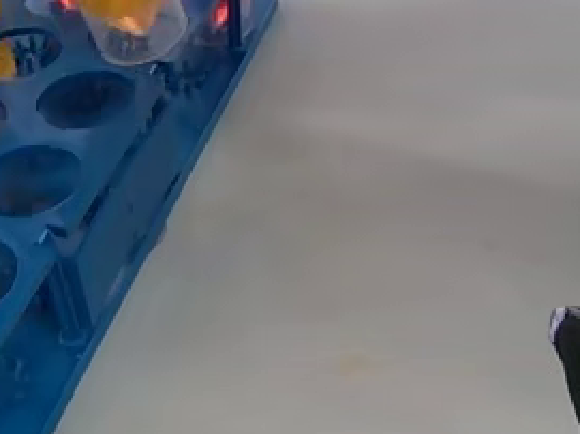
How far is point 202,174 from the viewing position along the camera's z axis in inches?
11.04

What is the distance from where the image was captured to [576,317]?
4.00 inches

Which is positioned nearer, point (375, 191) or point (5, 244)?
point (5, 244)

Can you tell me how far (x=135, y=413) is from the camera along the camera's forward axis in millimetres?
214

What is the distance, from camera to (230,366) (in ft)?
0.734

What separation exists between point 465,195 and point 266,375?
0.294 ft

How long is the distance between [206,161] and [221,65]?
3.7cm

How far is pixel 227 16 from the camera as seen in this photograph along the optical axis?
0.980 ft

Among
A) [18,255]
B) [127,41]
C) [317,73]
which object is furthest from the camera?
[317,73]

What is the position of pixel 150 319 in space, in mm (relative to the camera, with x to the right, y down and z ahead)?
(-39, 29, 236)

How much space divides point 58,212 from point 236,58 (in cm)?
12.9

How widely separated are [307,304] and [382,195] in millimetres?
50

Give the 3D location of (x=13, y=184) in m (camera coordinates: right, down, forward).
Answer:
(-0.071, -0.008, 0.214)

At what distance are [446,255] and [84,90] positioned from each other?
114 millimetres

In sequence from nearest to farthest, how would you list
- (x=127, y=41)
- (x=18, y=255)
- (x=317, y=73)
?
(x=18, y=255) → (x=127, y=41) → (x=317, y=73)

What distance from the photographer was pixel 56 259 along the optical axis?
0.195m

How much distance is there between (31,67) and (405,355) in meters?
0.141

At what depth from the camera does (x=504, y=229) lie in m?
0.257

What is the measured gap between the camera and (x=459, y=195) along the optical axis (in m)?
0.269

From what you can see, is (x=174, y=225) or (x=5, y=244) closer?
(x=5, y=244)

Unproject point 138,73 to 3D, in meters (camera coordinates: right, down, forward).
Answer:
(-0.043, -0.040, 0.238)

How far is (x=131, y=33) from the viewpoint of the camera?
0.776 ft
